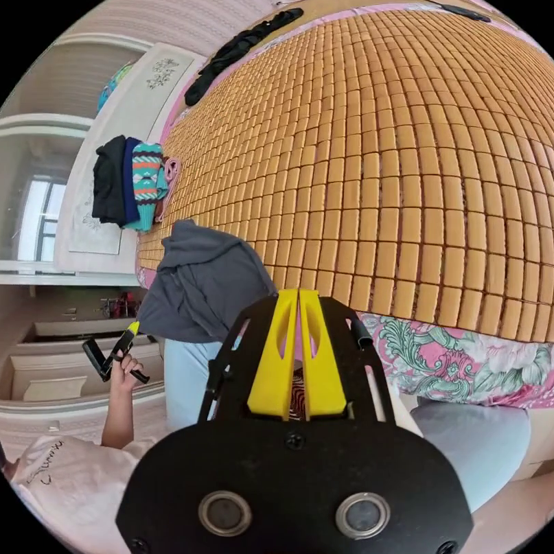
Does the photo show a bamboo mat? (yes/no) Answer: yes
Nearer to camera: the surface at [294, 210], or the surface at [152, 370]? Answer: Going with the surface at [294, 210].
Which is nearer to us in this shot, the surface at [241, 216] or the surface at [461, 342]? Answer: The surface at [461, 342] is closer to the camera.
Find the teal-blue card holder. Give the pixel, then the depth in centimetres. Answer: The camera can't see the teal-blue card holder from here.
